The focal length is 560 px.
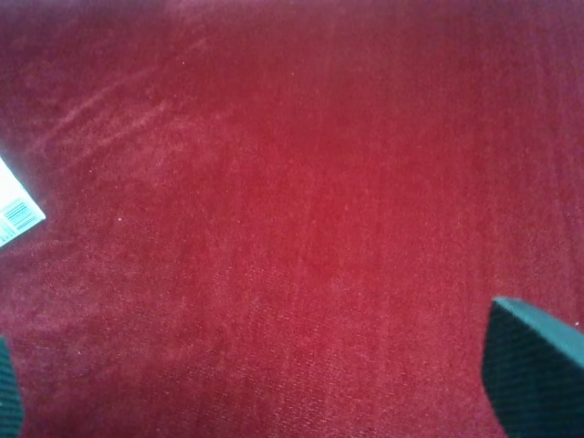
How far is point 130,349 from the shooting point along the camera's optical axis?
38.7 centimetres

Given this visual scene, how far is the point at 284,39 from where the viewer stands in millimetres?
561

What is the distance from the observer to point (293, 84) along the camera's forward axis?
52.4cm

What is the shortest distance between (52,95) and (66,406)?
0.31 metres

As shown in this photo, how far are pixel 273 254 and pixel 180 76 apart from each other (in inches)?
8.97

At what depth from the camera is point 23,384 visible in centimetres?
37.9

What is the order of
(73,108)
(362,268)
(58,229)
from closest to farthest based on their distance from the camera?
(362,268) → (58,229) → (73,108)

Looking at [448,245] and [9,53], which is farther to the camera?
[9,53]

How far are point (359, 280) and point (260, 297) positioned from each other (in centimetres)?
7.2

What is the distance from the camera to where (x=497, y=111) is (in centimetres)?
48.4

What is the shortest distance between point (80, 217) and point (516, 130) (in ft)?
1.20

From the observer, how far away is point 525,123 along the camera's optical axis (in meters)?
0.47

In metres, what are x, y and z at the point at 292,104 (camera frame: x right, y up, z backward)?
(-0.005, 0.115, -0.509)

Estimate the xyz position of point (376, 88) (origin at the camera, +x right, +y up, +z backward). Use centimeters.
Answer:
(7.2, 12.9, -51.2)

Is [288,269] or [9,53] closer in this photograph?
[288,269]

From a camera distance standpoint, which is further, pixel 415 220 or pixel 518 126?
pixel 518 126

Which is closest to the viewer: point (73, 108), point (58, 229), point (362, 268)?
point (362, 268)

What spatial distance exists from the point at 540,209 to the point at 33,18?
0.55 m

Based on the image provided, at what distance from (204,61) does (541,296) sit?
0.37 metres

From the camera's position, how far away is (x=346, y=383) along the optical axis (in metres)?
0.36

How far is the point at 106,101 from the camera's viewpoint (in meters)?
0.53

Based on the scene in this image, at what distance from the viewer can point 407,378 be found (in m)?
0.36

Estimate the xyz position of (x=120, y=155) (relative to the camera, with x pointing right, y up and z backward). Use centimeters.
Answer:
(-15.4, 6.5, -49.0)
